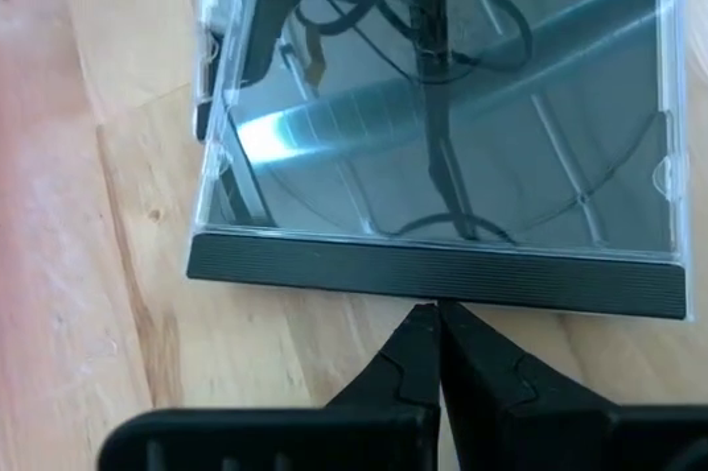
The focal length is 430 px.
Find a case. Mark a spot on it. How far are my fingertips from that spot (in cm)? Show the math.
Where the fingertips would meet: at (433, 312), depth ≈ 11.0 cm
Case: at (447, 147), depth ≈ 12.2 cm
Ahead = object depth - fingertip depth = 12.2 - 11.0 = 1.2 cm
Right of the fingertips ≈ 0.5 cm
Down from the fingertips ≈ -4.5 cm
Straight-line distance = sqrt(ahead^2 + right^2 + down^2) = sqrt(1.2^2 + 0.5^2 + (-4.5)^2) = 4.7 cm
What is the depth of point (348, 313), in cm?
12.1
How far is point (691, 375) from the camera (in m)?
0.105
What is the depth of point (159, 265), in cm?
13.3
